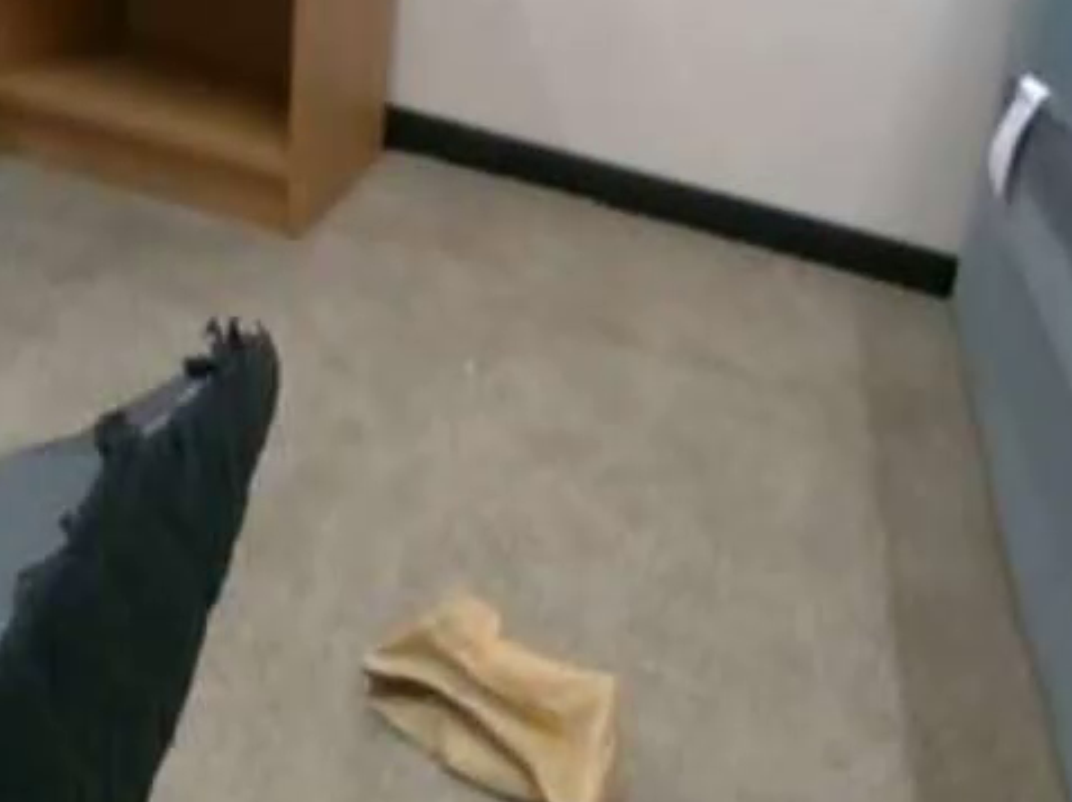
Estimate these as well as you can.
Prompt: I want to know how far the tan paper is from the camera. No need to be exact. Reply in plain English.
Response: Maybe 70 centimeters.

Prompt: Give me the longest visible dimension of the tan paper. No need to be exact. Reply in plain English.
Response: 17 centimeters.

